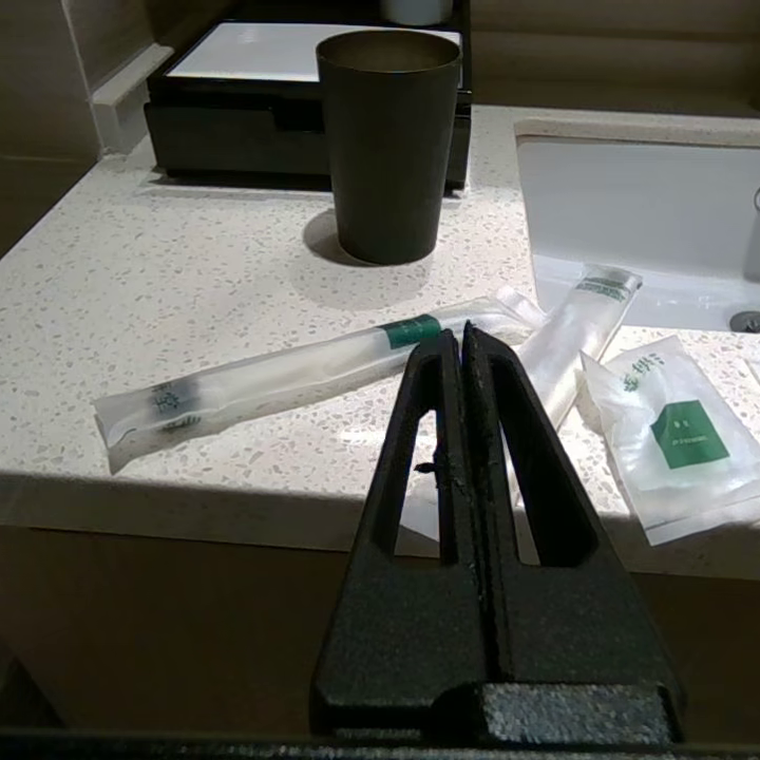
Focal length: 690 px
> If I flick the sachet @ (684,437) sideways toward whichever left-or-right border of the image is farthest, does it go right or left?
[A] left [B] right
[A] left
> For a narrow frame that holds only half the photo, right or left, which half should go in so the sachet @ (684,437) is included?
[A] right [B] left
[A] right
